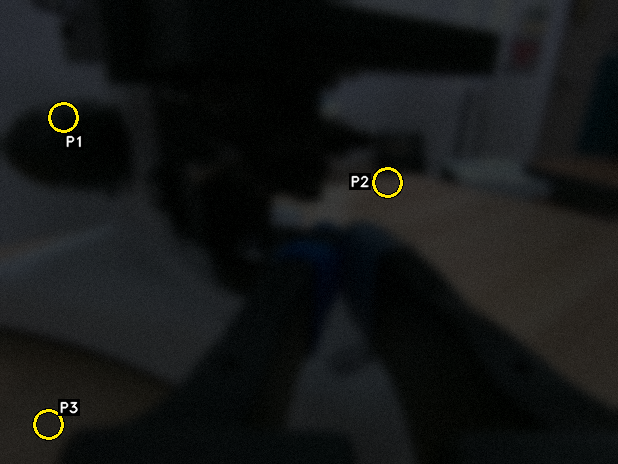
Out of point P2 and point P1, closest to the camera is point P1.
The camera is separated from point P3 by 0.200 m.
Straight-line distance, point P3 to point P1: 0.162 m.
